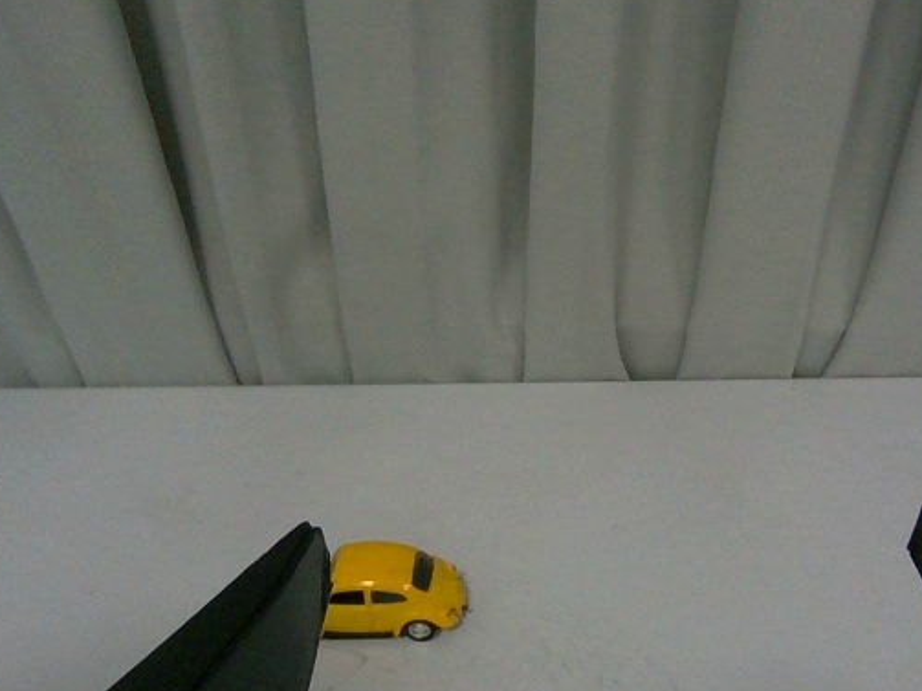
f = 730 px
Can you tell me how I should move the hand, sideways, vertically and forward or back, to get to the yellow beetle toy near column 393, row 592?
8.1 centimetres to the left / 22.6 centimetres down / 19.5 centimetres forward
